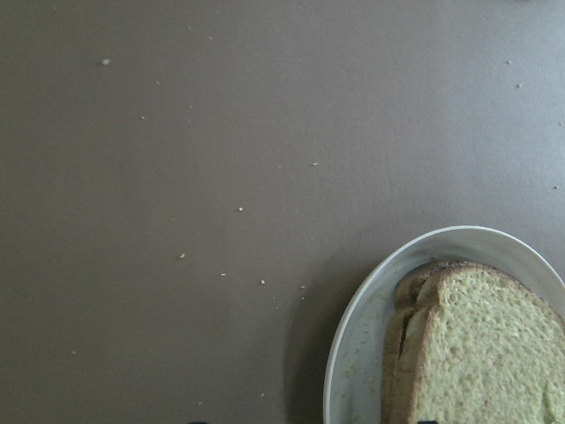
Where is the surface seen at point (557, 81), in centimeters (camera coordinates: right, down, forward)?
(21.4, -10.4, 31.9)

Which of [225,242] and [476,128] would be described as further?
[476,128]

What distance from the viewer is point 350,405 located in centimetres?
21.8

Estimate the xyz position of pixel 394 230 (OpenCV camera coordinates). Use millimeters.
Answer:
(69, 10, 255)

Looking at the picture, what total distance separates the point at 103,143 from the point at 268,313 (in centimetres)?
12.3

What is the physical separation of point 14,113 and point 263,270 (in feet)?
0.478

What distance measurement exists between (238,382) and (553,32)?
0.350 m

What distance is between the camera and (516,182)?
0.293 m

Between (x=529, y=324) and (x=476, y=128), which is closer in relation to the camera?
(x=529, y=324)

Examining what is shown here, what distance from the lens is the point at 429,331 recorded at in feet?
0.704

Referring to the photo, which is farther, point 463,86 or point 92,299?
point 463,86

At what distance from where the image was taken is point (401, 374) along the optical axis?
0.216 m

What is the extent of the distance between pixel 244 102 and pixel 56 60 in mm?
97

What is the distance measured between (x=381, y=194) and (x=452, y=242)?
5.0cm

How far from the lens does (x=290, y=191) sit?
236mm

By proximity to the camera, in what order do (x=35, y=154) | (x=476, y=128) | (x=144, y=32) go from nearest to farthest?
1. (x=35, y=154)
2. (x=144, y=32)
3. (x=476, y=128)

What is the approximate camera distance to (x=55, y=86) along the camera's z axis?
0.204 metres

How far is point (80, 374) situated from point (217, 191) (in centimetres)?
11.1

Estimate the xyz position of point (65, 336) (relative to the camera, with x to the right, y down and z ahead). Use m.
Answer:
(-0.102, 0.058, 0.193)

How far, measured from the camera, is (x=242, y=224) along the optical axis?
225mm

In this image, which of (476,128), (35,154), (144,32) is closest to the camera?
(35,154)

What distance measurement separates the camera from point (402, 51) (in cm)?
27.4

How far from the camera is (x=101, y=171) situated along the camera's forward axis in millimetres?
207
